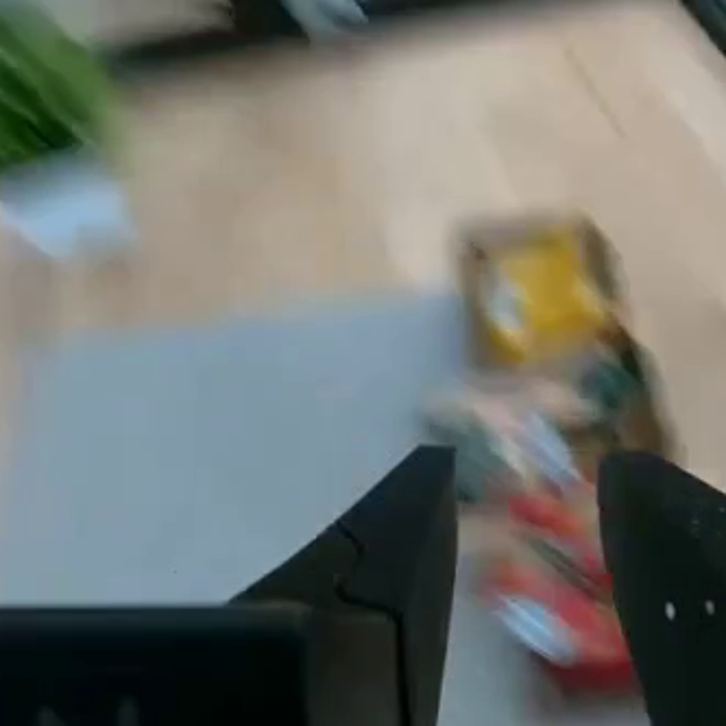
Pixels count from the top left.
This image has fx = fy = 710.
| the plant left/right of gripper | Left |
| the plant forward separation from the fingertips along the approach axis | 0.33 m |
